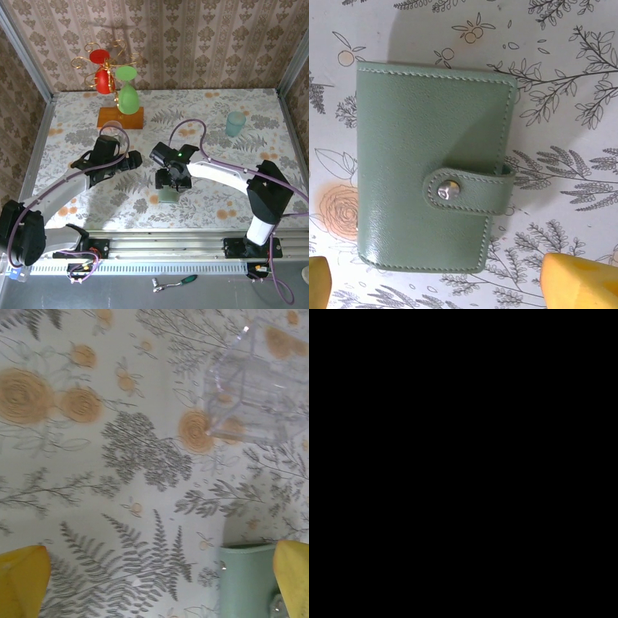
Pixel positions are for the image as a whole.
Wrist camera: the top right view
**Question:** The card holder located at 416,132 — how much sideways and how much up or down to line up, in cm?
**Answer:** 0.8 centimetres to the left; 3.0 centimetres up

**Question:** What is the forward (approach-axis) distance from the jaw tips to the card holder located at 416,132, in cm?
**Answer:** 5.2 centimetres

